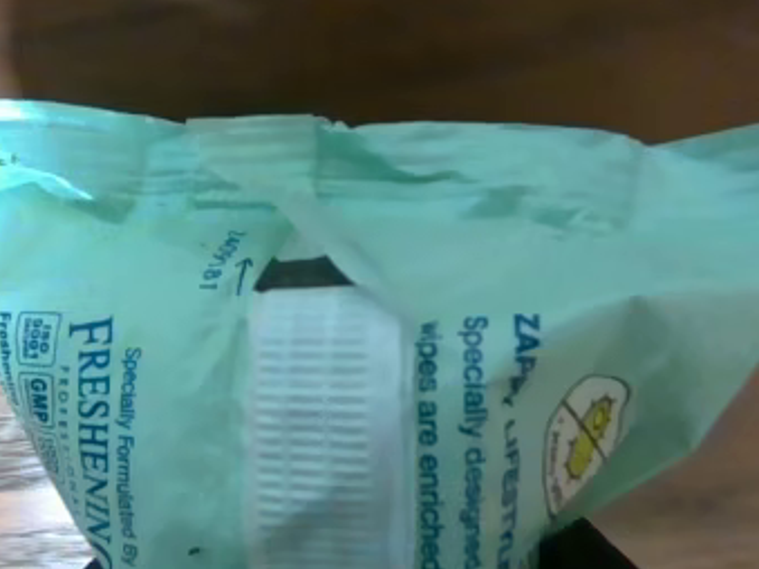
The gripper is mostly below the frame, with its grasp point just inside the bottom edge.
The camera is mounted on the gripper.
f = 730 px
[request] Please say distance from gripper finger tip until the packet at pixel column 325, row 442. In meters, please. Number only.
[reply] 0.039
